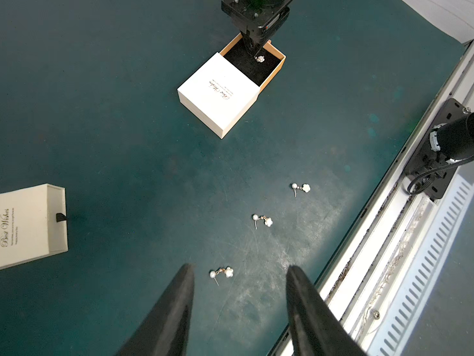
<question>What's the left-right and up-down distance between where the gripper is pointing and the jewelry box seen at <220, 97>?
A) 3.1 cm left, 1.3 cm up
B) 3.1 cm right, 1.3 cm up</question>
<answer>A</answer>
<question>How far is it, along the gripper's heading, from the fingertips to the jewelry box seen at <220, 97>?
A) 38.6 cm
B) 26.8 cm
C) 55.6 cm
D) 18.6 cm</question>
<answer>B</answer>
